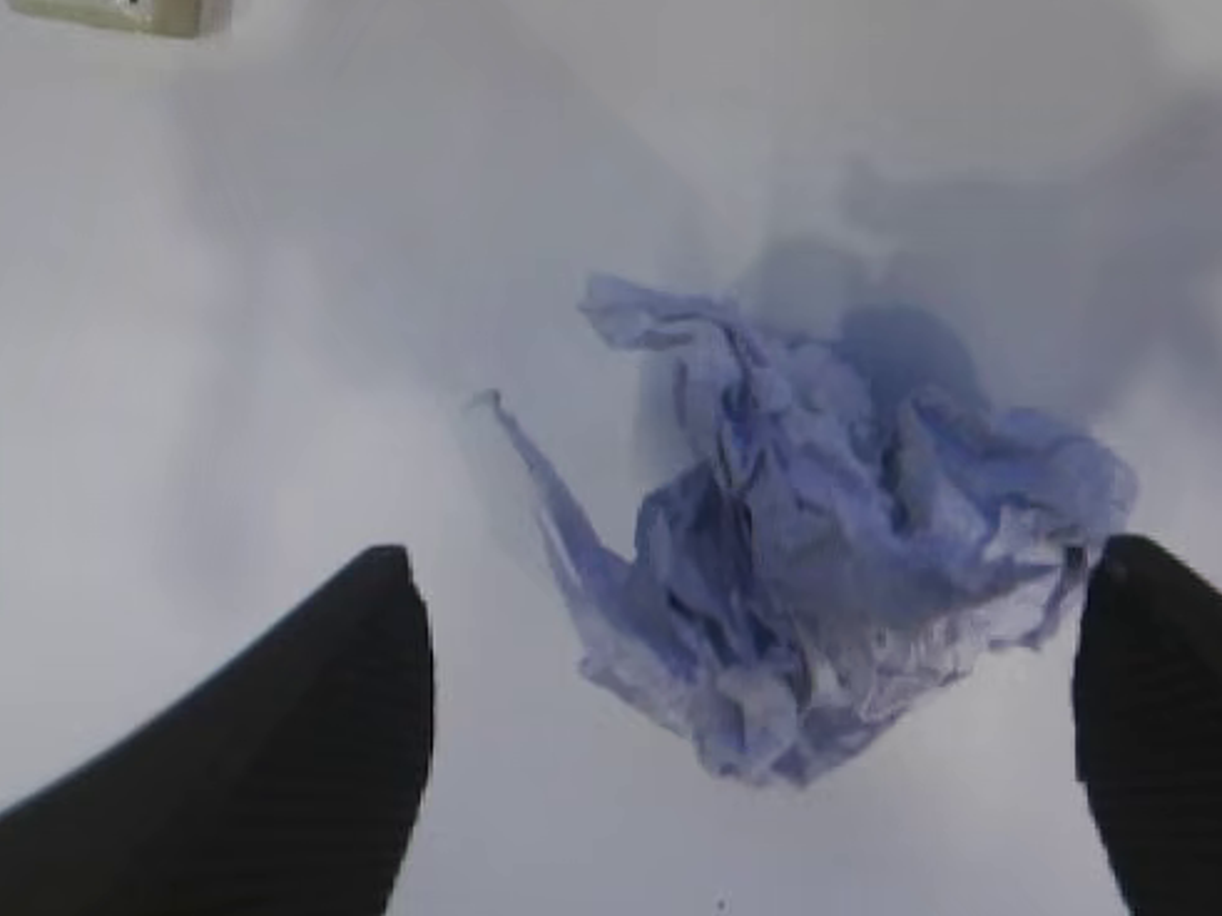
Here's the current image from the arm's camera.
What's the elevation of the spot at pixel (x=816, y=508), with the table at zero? Its height is 5.4 centimeters.
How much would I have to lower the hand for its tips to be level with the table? The drop is 6.0 centimeters.
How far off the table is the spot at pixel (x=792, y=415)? It's 4.9 centimeters up.
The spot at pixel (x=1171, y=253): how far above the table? Its height is 0.0 centimeters.
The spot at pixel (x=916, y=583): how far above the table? It's 4.1 centimeters up.
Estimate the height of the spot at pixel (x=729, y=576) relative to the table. It's 4.3 centimeters up.
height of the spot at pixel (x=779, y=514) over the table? Its height is 5.2 centimeters.
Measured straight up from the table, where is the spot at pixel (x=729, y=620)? Its height is 4.5 centimeters.
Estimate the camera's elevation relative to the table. The camera is at 17.6 centimeters.
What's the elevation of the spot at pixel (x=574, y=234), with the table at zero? It's 0.0 centimeters up.
